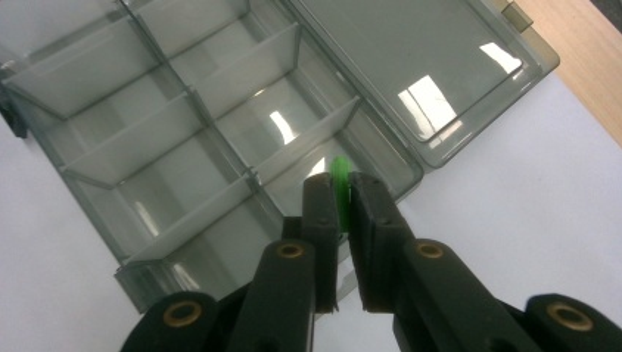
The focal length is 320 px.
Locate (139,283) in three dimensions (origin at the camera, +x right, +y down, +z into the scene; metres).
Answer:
(-0.074, 0.047, 0.137)

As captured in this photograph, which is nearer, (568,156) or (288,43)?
(288,43)

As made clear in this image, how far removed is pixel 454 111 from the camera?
197 millimetres

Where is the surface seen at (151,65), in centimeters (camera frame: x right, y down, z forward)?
(-9.3, -6.4, 18.4)

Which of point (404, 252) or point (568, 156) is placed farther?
point (568, 156)

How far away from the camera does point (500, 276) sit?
18.3cm

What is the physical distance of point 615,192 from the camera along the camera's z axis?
200mm

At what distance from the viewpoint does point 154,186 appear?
0.571 feet

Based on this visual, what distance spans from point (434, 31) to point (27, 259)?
0.875ft

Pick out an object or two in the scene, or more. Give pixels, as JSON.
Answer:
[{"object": "green peg", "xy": [339, 177]}]

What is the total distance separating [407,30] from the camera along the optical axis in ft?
0.67

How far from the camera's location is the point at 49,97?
0.517 ft

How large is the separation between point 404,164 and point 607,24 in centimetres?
21.0

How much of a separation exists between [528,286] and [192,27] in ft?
0.80

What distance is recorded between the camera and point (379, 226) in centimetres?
7.1

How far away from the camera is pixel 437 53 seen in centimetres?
20.4

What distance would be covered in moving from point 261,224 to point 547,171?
0.18m
